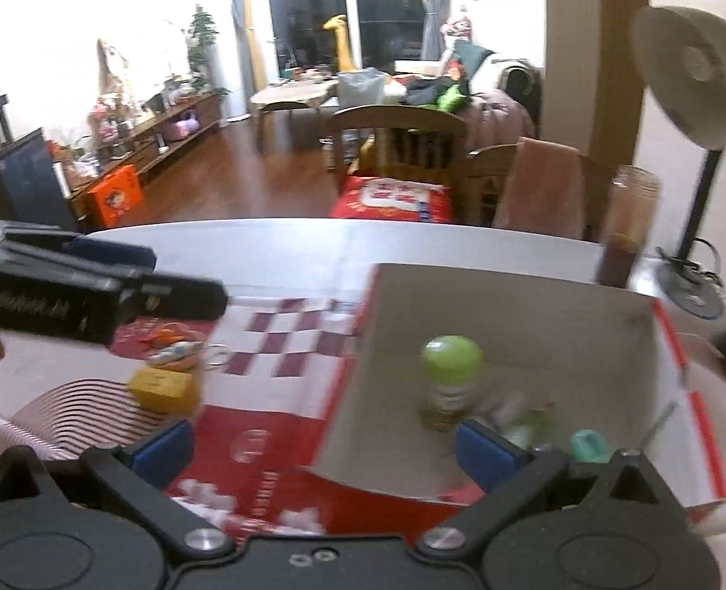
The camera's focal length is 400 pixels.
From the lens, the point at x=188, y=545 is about 5 centimetres away.
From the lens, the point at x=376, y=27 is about 378 centimetres away.
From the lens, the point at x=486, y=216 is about 97 centimetres away.
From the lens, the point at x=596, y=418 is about 32 centimetres away.
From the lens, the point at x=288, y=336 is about 43 centimetres away.
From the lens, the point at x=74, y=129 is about 223 centimetres away.
